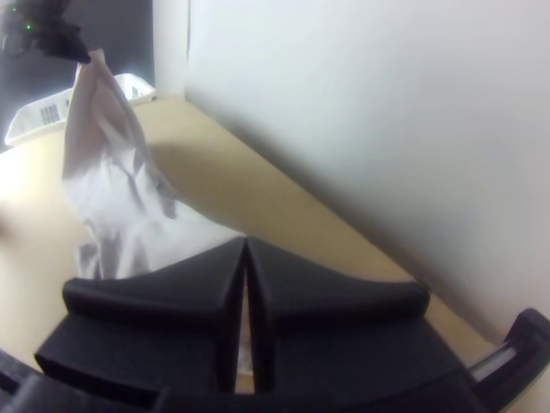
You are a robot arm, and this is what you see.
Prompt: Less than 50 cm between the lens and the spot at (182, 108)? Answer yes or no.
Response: No

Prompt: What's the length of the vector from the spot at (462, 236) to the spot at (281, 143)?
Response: Approximately 60.4 cm

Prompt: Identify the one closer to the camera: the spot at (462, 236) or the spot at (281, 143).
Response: The spot at (462, 236)

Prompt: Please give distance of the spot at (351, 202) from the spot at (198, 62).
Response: Approximately 89.0 cm

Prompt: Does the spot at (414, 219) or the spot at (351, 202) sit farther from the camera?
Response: The spot at (351, 202)

